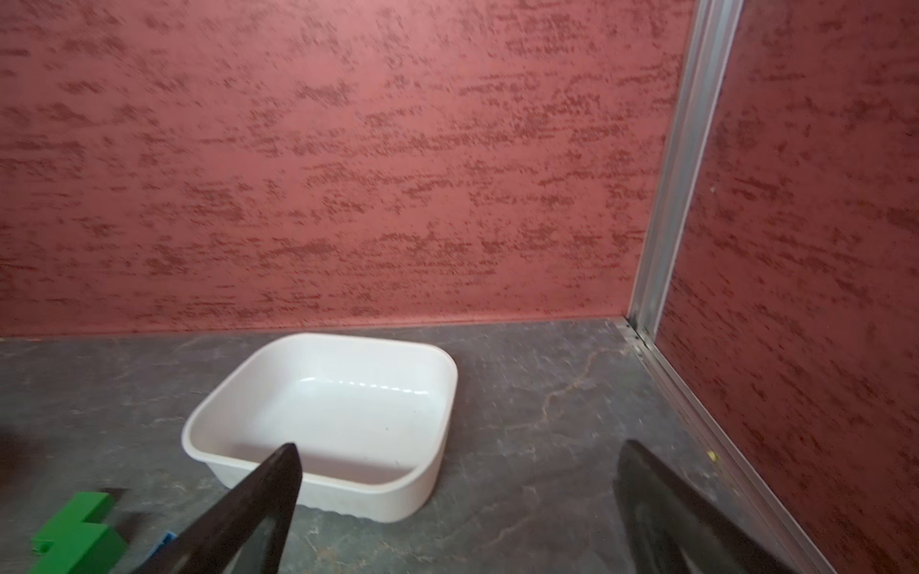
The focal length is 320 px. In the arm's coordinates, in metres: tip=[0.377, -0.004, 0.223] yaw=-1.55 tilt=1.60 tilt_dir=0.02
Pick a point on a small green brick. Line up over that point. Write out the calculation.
Small green brick: at (87, 507)
Spot straight below the gripper: below the image
Offset right in the image ≈ -0.347 m
Offset up in the image ≈ 0.121 m
Image right, in the arm's axes = (cos(yaw), sin(yaw)) = (cos(-1.55), sin(-1.55)) = (0.021, -1.000)
Image up, in the arm's axes = (-sin(yaw), cos(yaw)) = (1.000, 0.021)
Move = offset right × image right + offset up × image up = -0.347 × (0.021, -1.000) + 0.121 × (1.000, 0.021) = (0.114, 0.350) m
Target = tip + move = (0.377, -0.004) + (0.114, 0.350) = (0.491, 0.346) m
Length of the move = √(0.114² + 0.350²) = 0.368 m
Lined up to begin with (within 0.02 m)? 0.368 ≥ 0.02, so no
